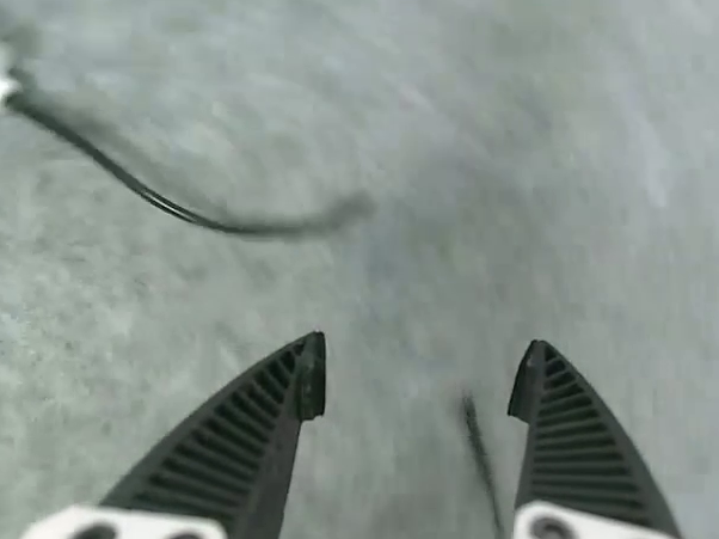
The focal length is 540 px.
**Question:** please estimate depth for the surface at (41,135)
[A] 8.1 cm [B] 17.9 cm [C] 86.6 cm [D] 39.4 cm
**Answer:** [B] 17.9 cm

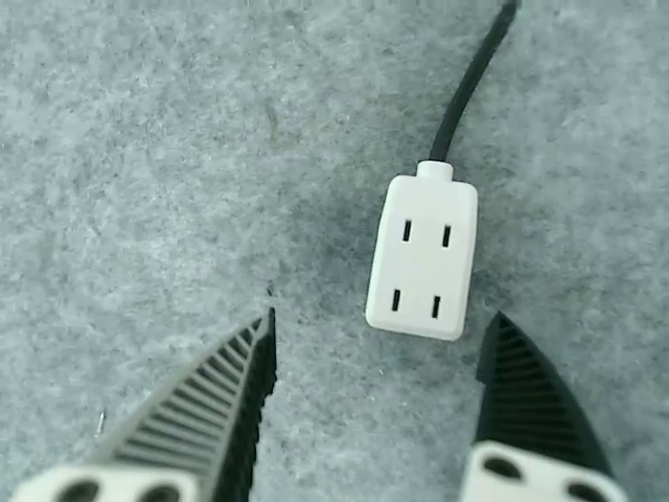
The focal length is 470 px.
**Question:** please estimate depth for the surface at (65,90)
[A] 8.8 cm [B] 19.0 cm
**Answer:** [B] 19.0 cm

